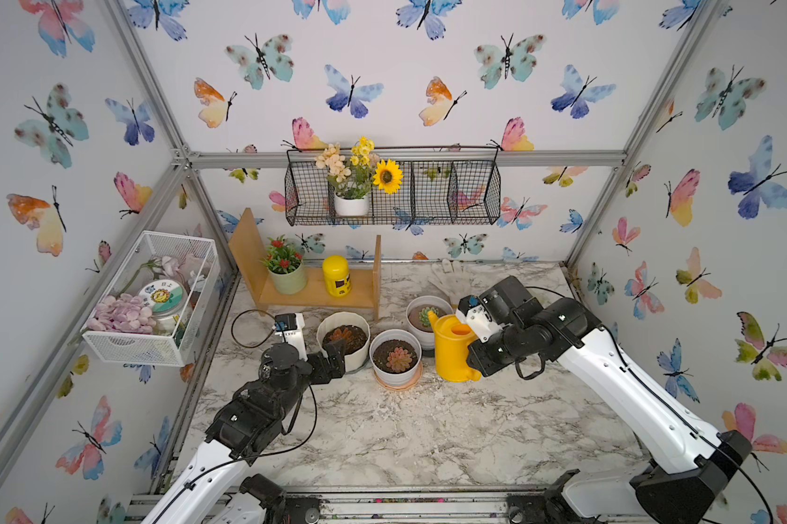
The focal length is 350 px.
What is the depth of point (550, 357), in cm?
50.4
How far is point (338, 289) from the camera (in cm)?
101.2
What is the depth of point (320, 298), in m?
1.04
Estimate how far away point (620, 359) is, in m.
0.46
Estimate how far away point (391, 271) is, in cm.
121.5
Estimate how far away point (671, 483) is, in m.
0.41
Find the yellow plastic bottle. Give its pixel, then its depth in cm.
(336, 273), 97.7 cm
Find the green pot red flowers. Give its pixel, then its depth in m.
(287, 273), 0.971 m
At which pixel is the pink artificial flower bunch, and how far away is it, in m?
(117, 313), 0.595 m
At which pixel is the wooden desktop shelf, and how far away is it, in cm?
(250, 255), 98.4 cm
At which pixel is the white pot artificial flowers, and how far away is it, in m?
(351, 177), 0.878 m
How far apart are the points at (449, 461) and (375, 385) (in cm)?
26.0
